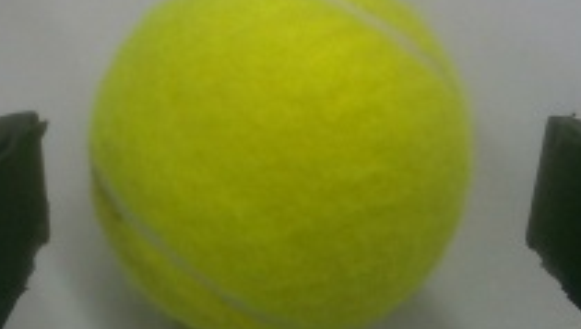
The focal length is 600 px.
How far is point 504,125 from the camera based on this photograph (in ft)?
0.53

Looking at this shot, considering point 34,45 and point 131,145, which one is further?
point 34,45

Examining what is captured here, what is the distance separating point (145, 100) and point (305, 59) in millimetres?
24

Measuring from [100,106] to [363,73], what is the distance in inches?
1.55

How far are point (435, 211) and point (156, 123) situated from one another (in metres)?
0.04

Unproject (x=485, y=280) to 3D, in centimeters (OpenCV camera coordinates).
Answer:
(4.3, 2.5, 14.1)

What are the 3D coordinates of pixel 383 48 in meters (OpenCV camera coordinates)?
(0.013, -0.017, 0.087)

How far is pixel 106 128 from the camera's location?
9.1 centimetres

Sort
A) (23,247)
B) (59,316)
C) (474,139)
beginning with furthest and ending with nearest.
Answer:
(474,139), (59,316), (23,247)

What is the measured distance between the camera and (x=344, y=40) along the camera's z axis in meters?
0.09

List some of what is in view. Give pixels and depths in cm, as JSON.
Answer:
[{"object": "tennis ball", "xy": [283, 150], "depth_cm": 8.2}]

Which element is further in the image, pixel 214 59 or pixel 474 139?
pixel 474 139

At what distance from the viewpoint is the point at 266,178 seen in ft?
0.27

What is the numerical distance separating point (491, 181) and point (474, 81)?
0.099ft

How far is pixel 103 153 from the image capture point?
0.09m

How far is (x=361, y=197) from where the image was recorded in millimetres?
84

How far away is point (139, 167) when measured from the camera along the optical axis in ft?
0.28

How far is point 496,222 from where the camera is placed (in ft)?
0.49
